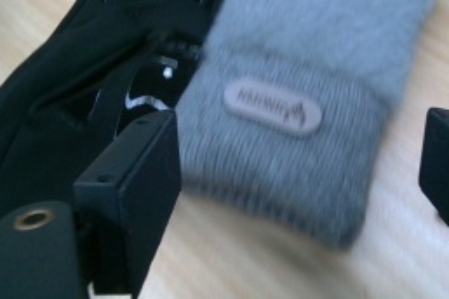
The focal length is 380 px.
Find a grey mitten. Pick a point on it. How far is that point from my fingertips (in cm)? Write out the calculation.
Where the fingertips would meet: at (297, 127), depth ≈ 11.2 cm
Grey mitten: at (294, 93), depth ≈ 14.7 cm
Forward = object depth − fingertip depth = 14.7 − 11.2 = 3.5 cm
Right of the fingertips ≈ 0.2 cm
Down from the fingertips ≈ -1.1 cm
Total distance = √(forward² + right² + down²) = √(3.5² + 0.2² + (-1.1)²) = 3.7 cm
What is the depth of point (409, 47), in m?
0.170
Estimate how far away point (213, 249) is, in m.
0.146
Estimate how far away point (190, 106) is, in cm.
15.0
